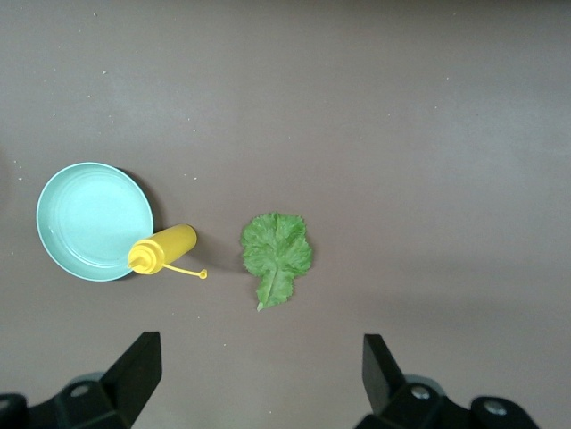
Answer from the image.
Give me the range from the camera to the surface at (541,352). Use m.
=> 0.581 m
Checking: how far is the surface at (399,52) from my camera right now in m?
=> 0.529 m
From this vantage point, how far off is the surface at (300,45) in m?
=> 0.535 m
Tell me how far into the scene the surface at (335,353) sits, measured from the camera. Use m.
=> 0.601 m
